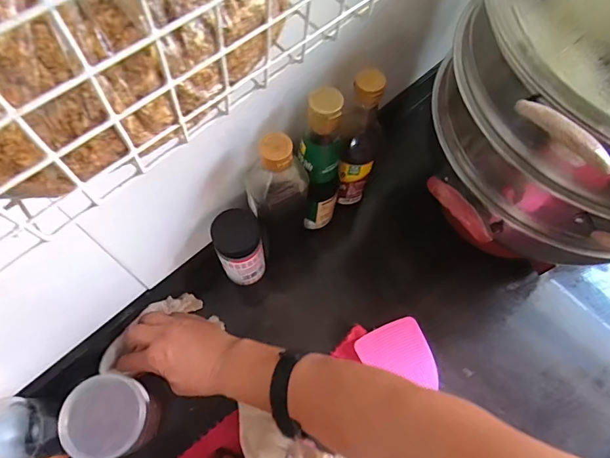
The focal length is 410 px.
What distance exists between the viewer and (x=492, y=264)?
614mm

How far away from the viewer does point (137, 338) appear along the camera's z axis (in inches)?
19.50

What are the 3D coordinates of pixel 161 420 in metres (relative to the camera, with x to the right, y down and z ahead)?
(-0.176, 0.234, 0.508)

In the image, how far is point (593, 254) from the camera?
0.397 meters

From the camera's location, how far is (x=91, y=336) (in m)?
0.481

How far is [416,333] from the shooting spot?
1.811 feet

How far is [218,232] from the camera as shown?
0.467 metres

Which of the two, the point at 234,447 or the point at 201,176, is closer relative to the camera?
the point at 201,176

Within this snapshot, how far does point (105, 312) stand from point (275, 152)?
0.929 feet

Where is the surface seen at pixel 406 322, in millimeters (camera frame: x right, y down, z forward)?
(139, 127, 564)

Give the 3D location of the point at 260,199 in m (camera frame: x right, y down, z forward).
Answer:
(-0.047, -0.030, 0.433)

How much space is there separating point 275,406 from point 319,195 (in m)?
0.244

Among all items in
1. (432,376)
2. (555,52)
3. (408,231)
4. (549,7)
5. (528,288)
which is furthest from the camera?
(408,231)

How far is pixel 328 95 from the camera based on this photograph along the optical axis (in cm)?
39.8

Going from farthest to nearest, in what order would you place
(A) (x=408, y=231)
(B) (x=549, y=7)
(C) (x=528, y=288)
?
(A) (x=408, y=231), (C) (x=528, y=288), (B) (x=549, y=7)

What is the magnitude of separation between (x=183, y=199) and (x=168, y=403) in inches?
10.30

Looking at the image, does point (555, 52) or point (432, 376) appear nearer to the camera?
point (555, 52)

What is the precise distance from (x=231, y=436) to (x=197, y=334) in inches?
5.04

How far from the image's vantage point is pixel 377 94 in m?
0.431

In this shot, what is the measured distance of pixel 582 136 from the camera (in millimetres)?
277

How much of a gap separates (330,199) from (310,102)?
166mm

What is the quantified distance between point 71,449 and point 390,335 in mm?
394

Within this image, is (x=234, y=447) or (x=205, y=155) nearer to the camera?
(x=205, y=155)
